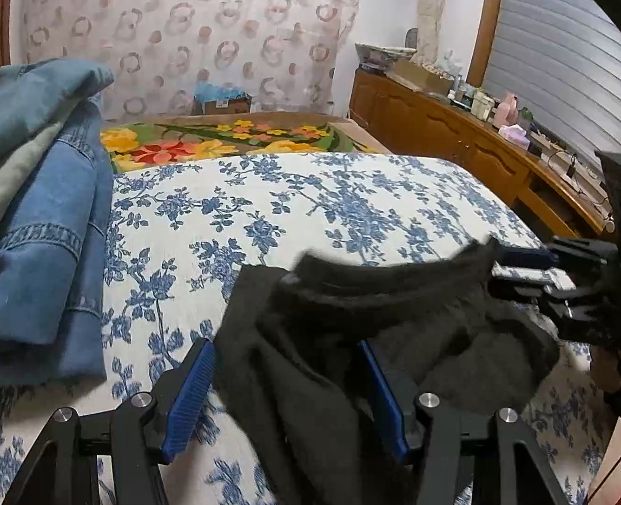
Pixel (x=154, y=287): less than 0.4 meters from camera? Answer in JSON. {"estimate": true}
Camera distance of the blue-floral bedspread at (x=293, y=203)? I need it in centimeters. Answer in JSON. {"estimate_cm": 25.2}
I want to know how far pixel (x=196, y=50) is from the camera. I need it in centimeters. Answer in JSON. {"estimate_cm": 137.9}
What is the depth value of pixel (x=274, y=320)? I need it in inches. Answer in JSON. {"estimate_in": 5.2}
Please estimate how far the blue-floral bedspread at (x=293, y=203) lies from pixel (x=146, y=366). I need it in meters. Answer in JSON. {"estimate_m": 0.179}
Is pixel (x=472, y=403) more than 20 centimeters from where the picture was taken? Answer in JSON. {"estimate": false}
